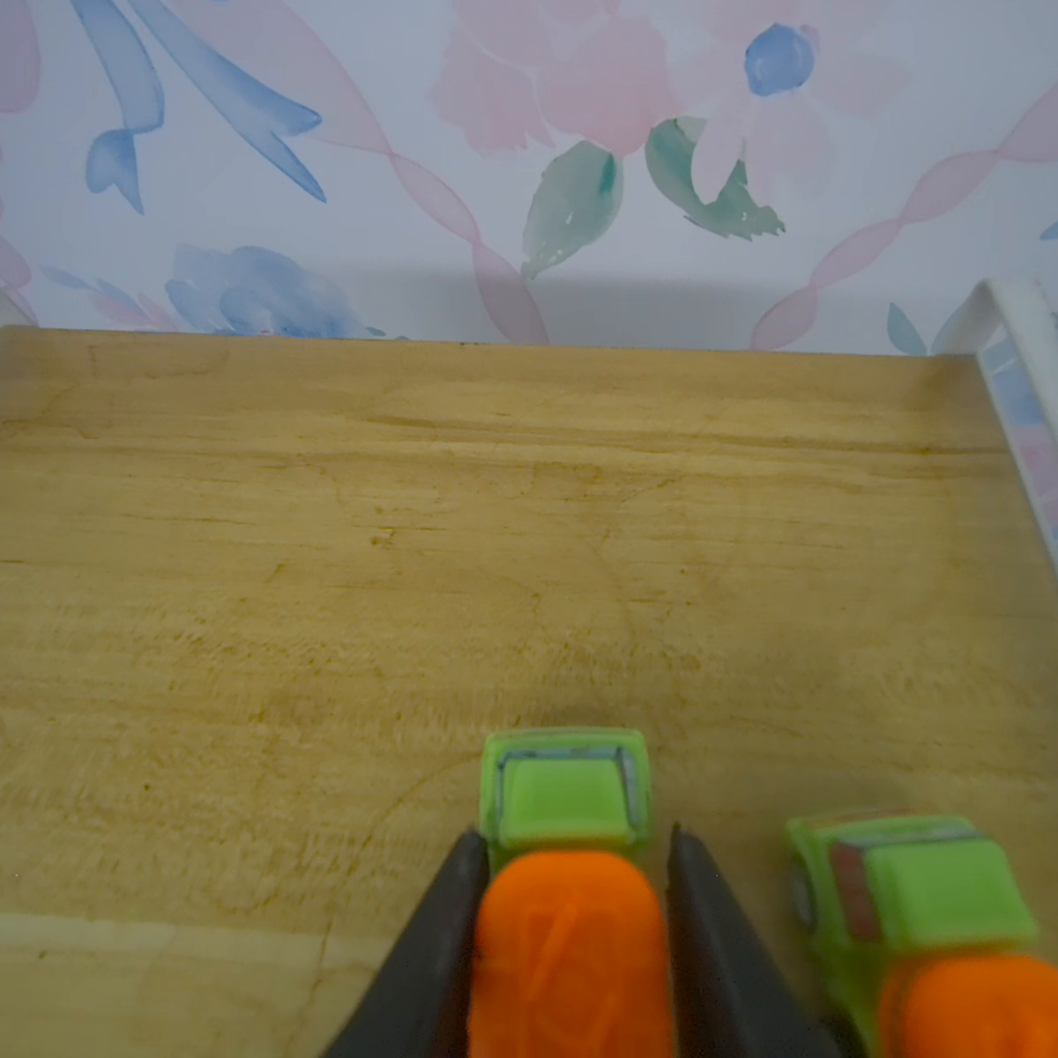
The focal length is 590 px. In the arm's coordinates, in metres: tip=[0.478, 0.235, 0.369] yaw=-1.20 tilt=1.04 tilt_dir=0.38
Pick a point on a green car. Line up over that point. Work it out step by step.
Green car: at (565, 780)
Spot straight below the gripper: (569, 866)
Offset right in the image ≈ 0.000 m
Offset up in the image ≈ 0.010 m
Image right, in the arm's axes = (cos(yaw), sin(yaw)) = (cos(-1.20), sin(-1.20)) = (0.362, -0.932)
Image up, in the arm's axes = (-sin(yaw), cos(yaw)) = (0.932, 0.362)
Move = offset right × image right + offset up × image up = 0.000 × (0.362, -0.932) + 0.010 × (0.932, 0.362) = (0.009, 0.004) m
Target = tip + move = (0.478, 0.235) + (0.009, 0.004) = (0.487, 0.239) m
Length of the move = √(0.009² + 0.004²) = 0.010 m
Lined up before the move (within 0.02 m)? 0.010 < 0.02, so yes
